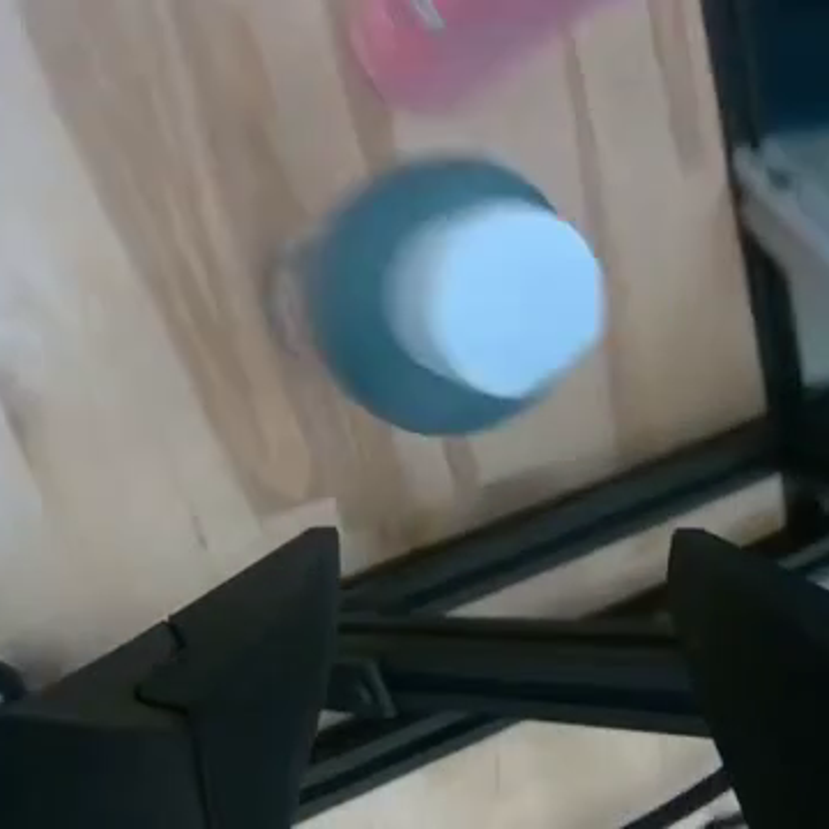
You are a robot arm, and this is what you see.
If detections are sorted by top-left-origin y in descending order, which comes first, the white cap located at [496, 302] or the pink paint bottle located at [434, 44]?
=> The white cap.
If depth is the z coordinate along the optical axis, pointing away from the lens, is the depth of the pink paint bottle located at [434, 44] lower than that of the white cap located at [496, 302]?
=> No.
